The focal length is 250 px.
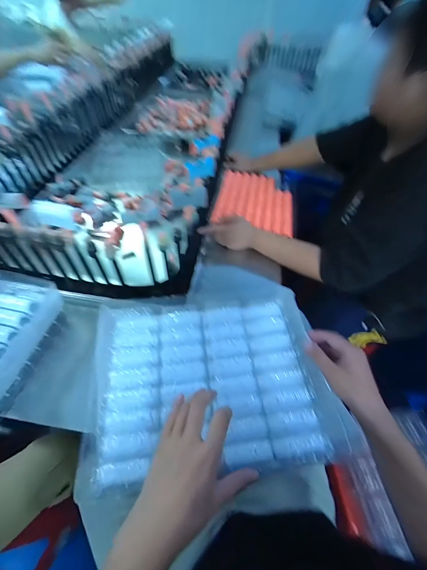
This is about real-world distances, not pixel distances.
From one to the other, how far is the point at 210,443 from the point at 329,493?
451 millimetres

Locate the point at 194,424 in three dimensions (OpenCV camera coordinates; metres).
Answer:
(-0.023, 0.170, 0.305)

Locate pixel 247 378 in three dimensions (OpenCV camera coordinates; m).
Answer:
(0.058, 0.159, 0.424)

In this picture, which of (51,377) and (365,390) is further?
(51,377)

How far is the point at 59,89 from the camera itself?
932mm

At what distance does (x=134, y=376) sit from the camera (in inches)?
15.85

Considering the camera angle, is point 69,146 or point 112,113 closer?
point 69,146

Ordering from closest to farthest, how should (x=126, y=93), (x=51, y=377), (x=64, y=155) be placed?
(x=51, y=377)
(x=64, y=155)
(x=126, y=93)

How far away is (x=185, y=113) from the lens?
142.2 cm

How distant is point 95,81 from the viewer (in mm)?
1153

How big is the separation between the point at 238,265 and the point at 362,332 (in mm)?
483

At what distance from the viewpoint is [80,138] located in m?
1.080

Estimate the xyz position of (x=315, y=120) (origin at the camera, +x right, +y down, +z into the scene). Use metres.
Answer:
(0.484, -0.774, 1.182)

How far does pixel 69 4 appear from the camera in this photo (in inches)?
68.43

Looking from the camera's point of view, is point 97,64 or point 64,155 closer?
point 64,155

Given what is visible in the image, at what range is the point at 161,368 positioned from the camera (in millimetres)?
425

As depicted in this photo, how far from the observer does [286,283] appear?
82.7 centimetres

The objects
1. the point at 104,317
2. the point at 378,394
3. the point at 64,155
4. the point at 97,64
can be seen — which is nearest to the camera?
the point at 378,394

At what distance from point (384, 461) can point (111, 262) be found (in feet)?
1.948

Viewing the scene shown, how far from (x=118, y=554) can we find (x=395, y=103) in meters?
0.940

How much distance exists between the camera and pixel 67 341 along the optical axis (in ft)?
1.998

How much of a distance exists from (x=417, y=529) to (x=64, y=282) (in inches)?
31.29

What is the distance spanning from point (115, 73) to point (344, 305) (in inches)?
60.06
